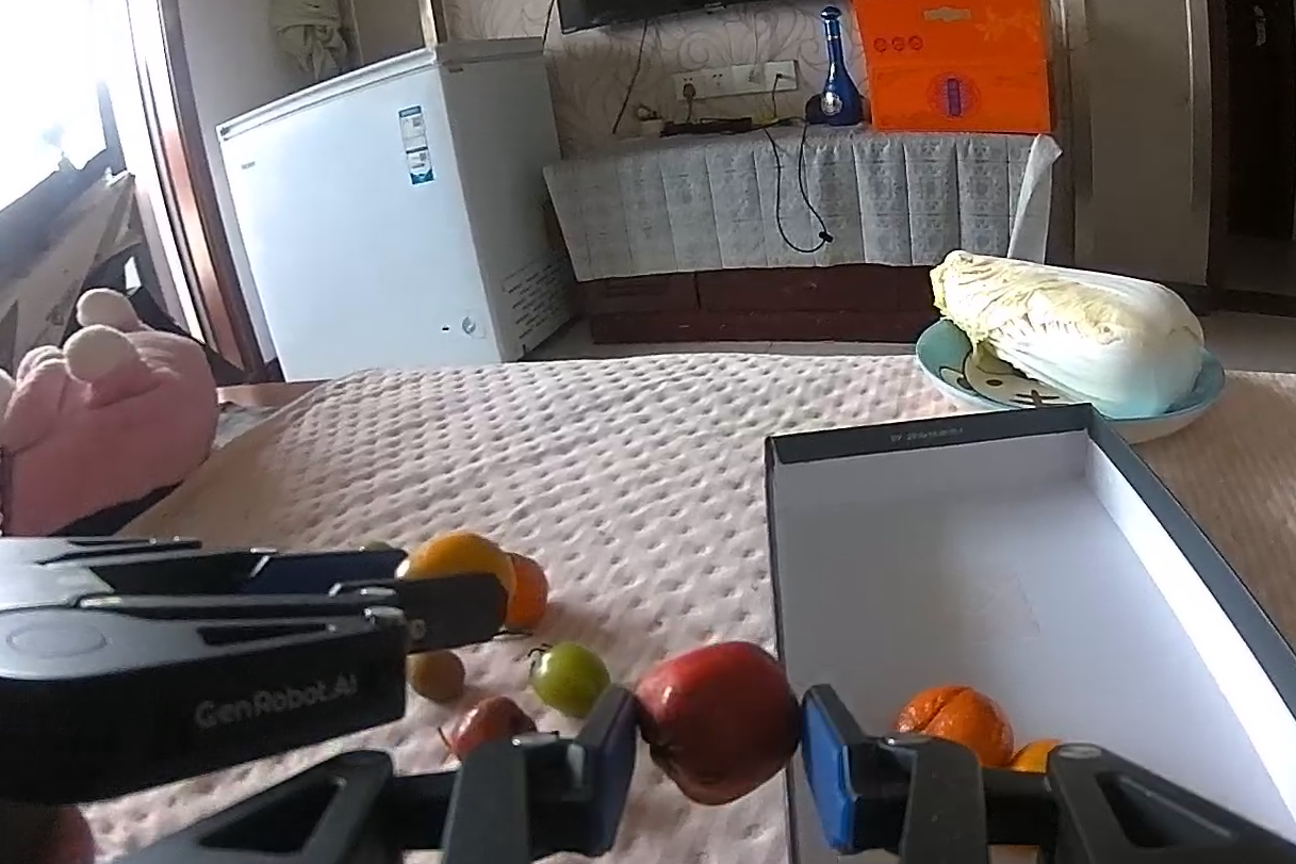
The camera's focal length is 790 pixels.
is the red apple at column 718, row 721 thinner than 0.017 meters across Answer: Nope
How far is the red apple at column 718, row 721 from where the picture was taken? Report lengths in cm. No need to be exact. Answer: About 14 centimeters from the camera.
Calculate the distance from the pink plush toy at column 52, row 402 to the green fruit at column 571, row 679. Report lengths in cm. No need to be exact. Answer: They're about 53 centimeters apart.
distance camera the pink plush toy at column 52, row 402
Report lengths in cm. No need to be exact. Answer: 46 centimeters or so.
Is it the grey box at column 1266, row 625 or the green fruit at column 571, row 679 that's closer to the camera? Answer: It looks like the grey box is nearer.
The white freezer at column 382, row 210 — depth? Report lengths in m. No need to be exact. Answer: It's about 1.78 meters away.
